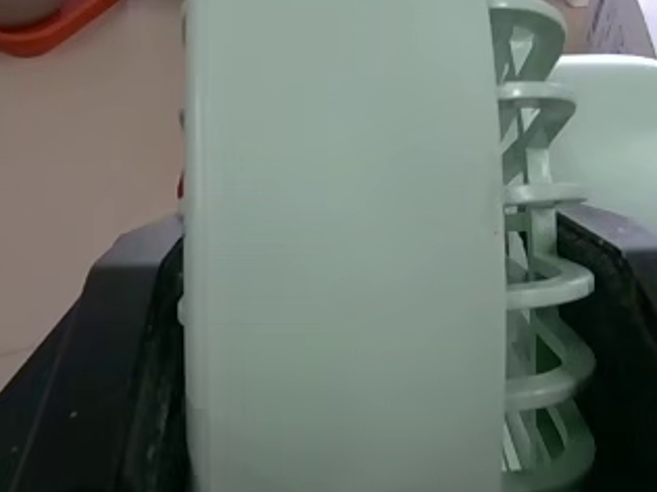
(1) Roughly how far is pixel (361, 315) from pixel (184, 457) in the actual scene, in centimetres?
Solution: 2 cm
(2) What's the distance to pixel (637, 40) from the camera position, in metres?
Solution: 0.34 m
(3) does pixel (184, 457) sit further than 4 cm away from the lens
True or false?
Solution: True
